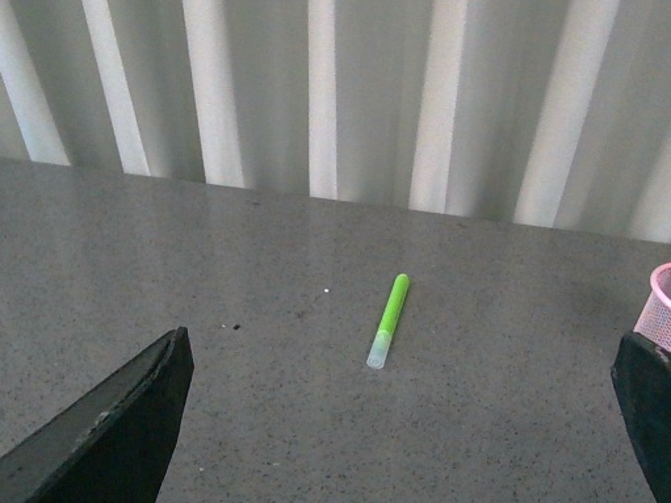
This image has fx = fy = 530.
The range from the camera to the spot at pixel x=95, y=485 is 70 mm.
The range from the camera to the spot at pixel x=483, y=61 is 590 mm.
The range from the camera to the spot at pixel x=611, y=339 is 502 mm.
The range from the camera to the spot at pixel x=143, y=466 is 83 mm.
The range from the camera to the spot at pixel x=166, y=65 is 708 mm.
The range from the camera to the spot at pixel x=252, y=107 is 696 mm.
